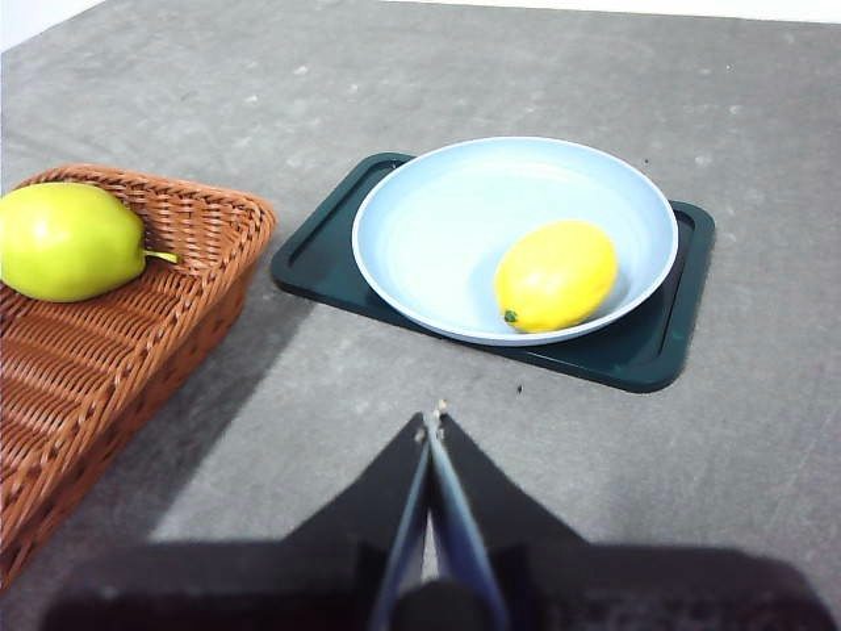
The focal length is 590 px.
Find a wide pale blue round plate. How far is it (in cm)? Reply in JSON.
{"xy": [436, 226], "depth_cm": 40.4}
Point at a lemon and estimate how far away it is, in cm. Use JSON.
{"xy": [556, 275], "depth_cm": 30.2}
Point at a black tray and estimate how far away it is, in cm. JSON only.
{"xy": [637, 354], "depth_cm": 32.1}
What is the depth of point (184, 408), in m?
0.332
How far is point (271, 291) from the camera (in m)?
0.393
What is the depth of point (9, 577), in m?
0.260
